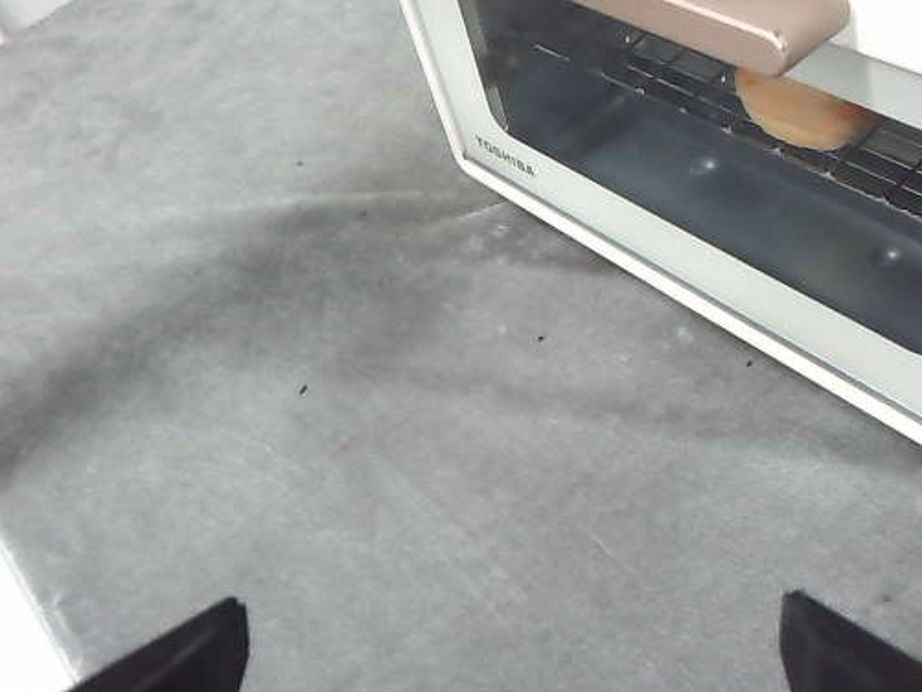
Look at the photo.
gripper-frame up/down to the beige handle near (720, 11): Up by 92 mm
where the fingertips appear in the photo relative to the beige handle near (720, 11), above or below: Below
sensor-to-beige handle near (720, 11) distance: 200 mm
